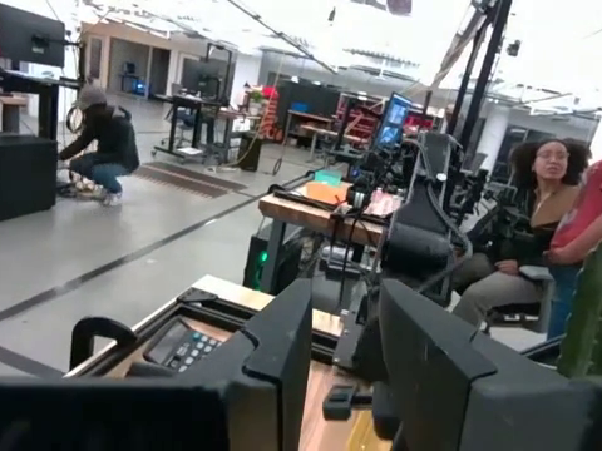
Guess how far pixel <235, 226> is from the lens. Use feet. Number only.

13.3

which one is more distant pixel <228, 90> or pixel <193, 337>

pixel <228, 90>

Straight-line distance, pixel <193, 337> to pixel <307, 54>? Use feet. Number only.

17.0

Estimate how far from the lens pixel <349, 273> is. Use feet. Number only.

9.0

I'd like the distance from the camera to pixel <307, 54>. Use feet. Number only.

17.2

